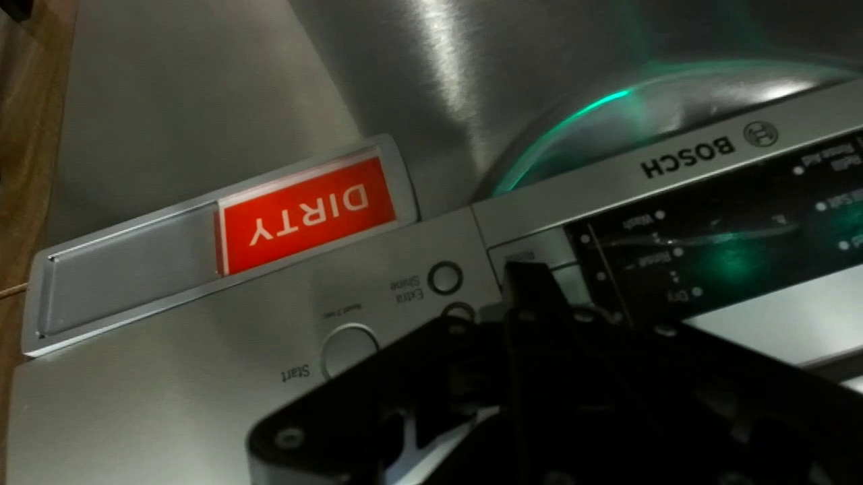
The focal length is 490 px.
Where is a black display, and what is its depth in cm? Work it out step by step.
Location: (741, 234)
Edge pixels: (713, 176), (751, 298)
Size in pixels = √((751 - 713)² + (298 - 176)²) = 128 px
Physical size ≈ 4.5 cm
Depth = focal length × physical size / size in pixels = 490 × 4.5 / 128 = 17.2 cm
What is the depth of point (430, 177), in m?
0.222
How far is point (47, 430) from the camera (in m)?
0.193
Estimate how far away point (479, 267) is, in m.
0.183
